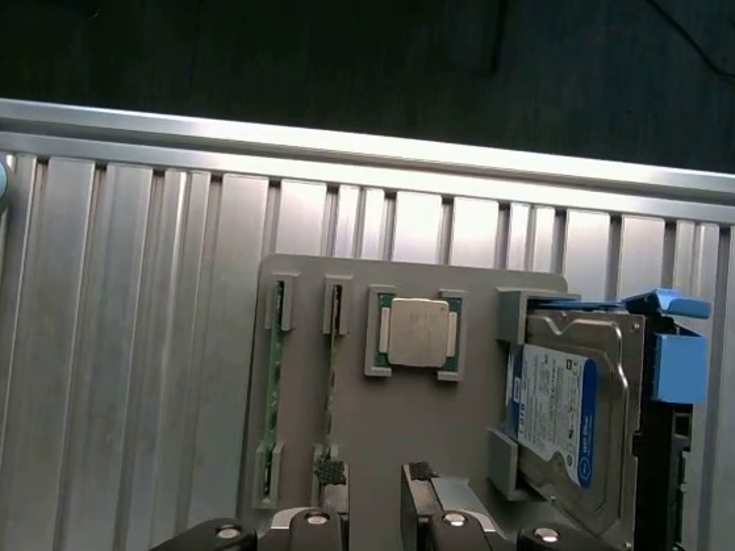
[INFO] the spot at 692,513–the counter at 129,354 distance: 40.5 cm
[INFO] real distance the holder tray at 351,422 to the spot at 563,318: 15.1 cm
[INFO] the holder tray at 351,422-the spot at 563,318 closer to camera: the spot at 563,318
[INFO] the counter at 129,354 compared to the spot at 472,0, nearer: the counter at 129,354
[INFO] range to the spot at 16,161: 34.1 cm
[INFO] camera range to the spot at 646,287: 36.9 cm
